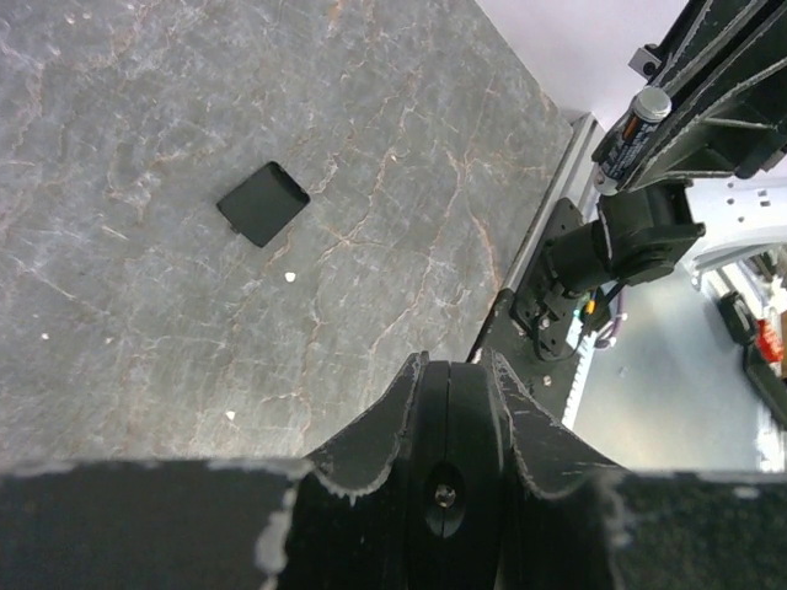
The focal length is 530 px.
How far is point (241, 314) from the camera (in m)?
0.323
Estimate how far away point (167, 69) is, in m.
0.340
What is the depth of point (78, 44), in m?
0.307
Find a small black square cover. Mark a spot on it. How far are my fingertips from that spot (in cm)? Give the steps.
Where the fingertips would meet: pixel (456, 365), depth: about 14.9 cm
Small black square cover: pixel (262, 203), depth: about 35.3 cm
Forward = object depth - fingertip depth = 35.3 - 14.9 = 20.4 cm
Right of the fingertips: about -13.3 cm
Down from the fingertips: about -8.1 cm
Distance = sqrt(forward^2 + right^2 + down^2) = sqrt(20.4^2 + (-13.3)^2 + (-8.1)^2) = 25.7 cm
